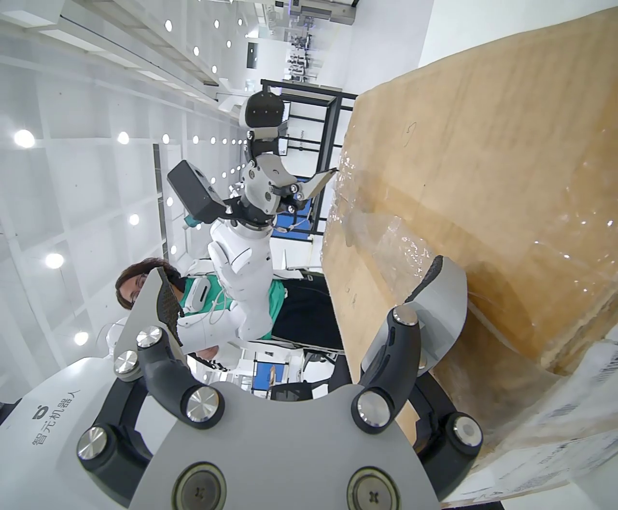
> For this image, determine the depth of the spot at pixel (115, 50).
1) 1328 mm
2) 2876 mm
2
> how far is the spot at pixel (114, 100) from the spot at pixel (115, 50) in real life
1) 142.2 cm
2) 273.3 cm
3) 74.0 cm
3
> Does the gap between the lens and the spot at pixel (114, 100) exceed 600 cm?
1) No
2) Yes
1
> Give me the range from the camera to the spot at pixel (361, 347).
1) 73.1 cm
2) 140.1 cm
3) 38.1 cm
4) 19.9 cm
4
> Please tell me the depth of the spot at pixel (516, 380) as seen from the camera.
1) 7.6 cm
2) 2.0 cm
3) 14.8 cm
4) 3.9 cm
1
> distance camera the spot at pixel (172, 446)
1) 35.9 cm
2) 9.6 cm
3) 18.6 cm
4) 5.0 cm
4
